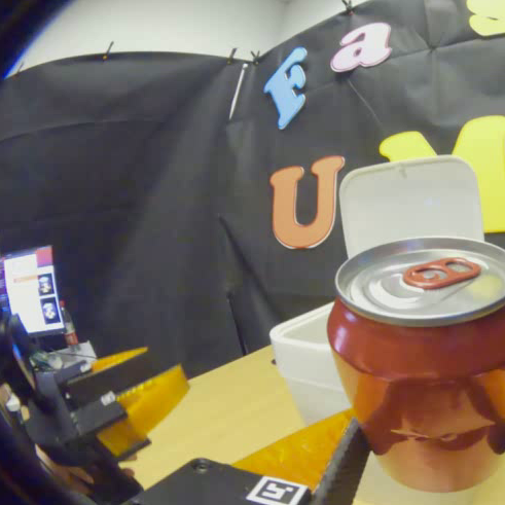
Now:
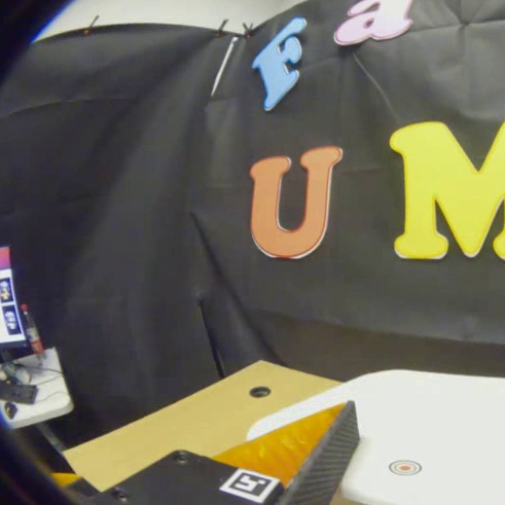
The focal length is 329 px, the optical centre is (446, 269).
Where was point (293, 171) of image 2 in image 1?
[306, 177]
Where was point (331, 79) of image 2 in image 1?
[331, 101]
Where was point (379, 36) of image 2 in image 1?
[366, 63]
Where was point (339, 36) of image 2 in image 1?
[335, 64]
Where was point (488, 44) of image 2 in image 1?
[450, 64]
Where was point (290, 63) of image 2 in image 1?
[297, 88]
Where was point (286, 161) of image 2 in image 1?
[299, 170]
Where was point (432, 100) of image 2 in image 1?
[409, 114]
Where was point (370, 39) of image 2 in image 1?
[360, 66]
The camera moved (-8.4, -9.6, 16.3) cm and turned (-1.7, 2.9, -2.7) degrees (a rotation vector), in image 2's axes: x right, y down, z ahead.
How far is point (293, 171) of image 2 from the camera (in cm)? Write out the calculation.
In image 1: (306, 177)
Lens distortion: too large to triangulate
Estimated depth ~ 74.2 cm
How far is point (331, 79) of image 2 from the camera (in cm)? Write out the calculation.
In image 1: (331, 101)
Lens distortion: too large to triangulate
Estimated depth ~ 67.4 cm
